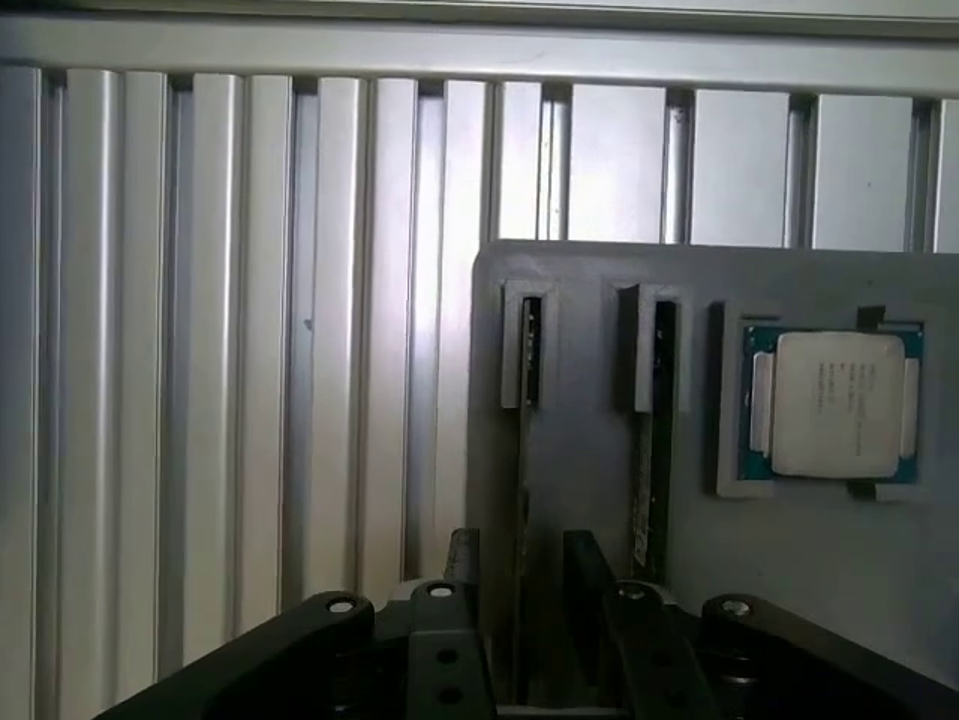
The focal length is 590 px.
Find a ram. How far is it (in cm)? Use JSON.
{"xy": [525, 465], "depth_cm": 18.0}
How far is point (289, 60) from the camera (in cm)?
18.8
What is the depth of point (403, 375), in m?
0.19
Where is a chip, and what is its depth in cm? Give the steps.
Pixel: (833, 396)
Opposite edges: (747, 402), (915, 407)
Span in pixels = √((915 - 747)² + (407 - 402)²) = 168 px
Physical span ≈ 5.0 cm
Depth = focal length · physical span / span in pixels = 590 · 5.0 / 168 = 17.6 cm
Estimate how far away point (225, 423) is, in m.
0.19
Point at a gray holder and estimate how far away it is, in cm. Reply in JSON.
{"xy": [898, 600], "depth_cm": 18.4}
